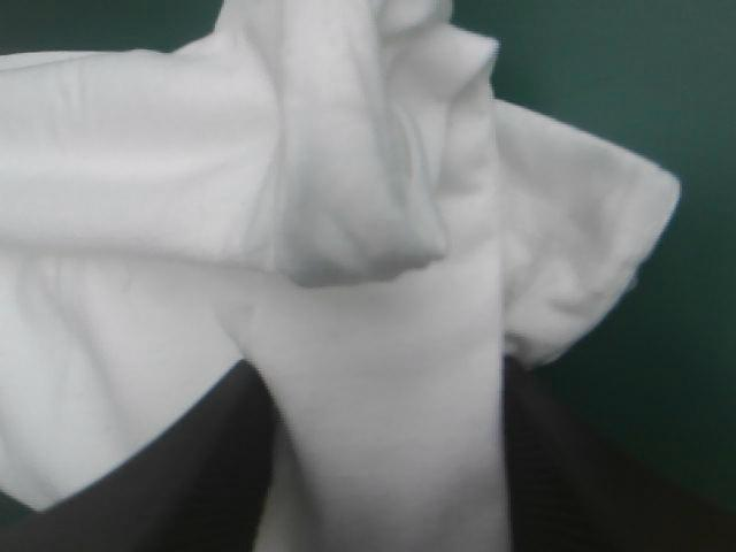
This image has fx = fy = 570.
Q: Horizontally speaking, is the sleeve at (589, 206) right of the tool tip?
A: yes
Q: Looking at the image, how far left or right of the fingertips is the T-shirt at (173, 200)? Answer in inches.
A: 1.7 to the left
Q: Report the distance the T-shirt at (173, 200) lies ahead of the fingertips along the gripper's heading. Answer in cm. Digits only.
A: 1.8
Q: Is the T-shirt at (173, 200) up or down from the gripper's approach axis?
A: up
